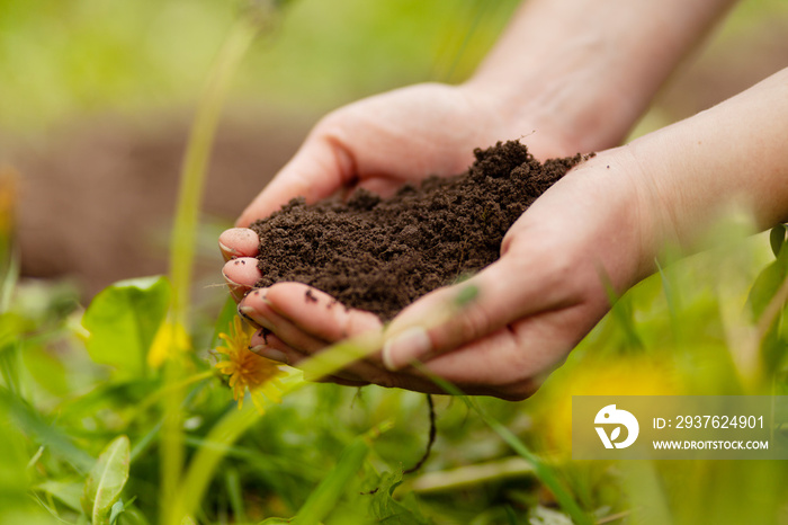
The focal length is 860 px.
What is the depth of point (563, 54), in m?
0.429
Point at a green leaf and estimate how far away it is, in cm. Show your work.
Position in the image: (126, 323)
Edges: (106, 364), (149, 277)
Size in the image = √((149 − 106)² + (364 − 277)²) = 97 px
Actual size ≈ 4.0 cm
Distance = focal length × actual size / size in the image = 860 × 4.0 / 97 = 35.5 cm
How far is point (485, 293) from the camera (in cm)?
28.3
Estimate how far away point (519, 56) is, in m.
0.436
